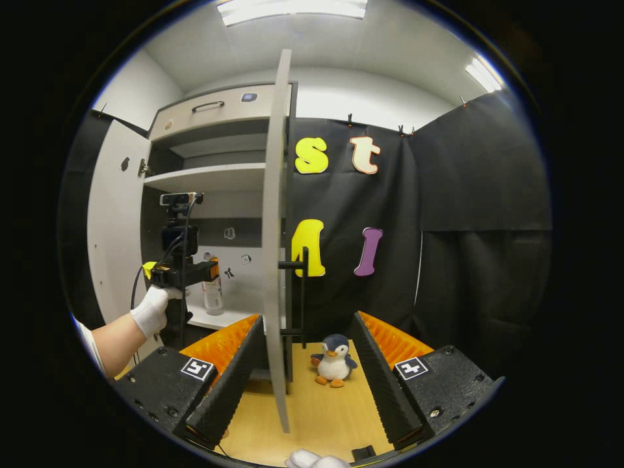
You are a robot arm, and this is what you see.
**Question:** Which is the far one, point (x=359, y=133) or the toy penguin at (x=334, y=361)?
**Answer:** point (x=359, y=133)

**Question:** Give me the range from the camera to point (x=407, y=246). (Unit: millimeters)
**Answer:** 995

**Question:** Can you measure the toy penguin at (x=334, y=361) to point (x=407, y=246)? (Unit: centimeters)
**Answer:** 77.4

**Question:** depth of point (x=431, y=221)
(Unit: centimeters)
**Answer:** 91.8

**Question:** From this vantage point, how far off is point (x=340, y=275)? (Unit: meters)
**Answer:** 0.961

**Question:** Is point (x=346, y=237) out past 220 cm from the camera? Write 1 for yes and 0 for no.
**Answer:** 0

